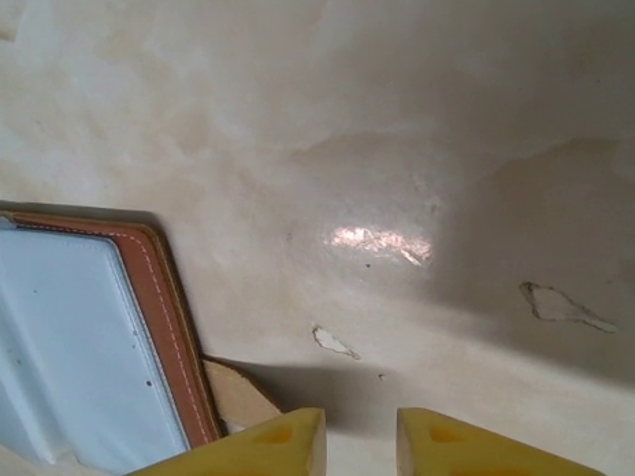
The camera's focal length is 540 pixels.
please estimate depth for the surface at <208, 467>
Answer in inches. About 2.8 inches
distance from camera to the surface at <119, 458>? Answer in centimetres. About 18.6 centimetres
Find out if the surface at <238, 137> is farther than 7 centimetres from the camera Yes
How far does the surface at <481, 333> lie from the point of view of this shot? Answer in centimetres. About 10.2 centimetres
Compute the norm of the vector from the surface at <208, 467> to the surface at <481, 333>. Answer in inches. About 2.2 inches
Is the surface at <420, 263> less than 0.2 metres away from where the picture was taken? Yes
